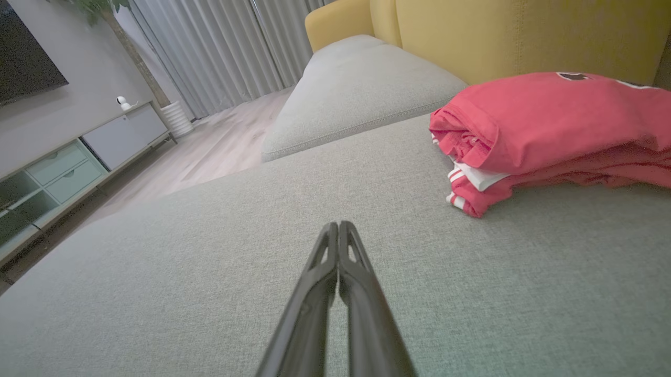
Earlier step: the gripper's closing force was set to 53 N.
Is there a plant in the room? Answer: Yes, there is a potted plant in the background.
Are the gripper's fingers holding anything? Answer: No, the gripper's fingers are empty.
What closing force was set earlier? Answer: The closing force was set to 53 N.
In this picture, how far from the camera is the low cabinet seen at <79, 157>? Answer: 182.1 cm
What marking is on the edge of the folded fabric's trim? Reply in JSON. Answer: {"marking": "red and white stripes"}
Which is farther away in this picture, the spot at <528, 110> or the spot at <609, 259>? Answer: the spot at <528, 110>
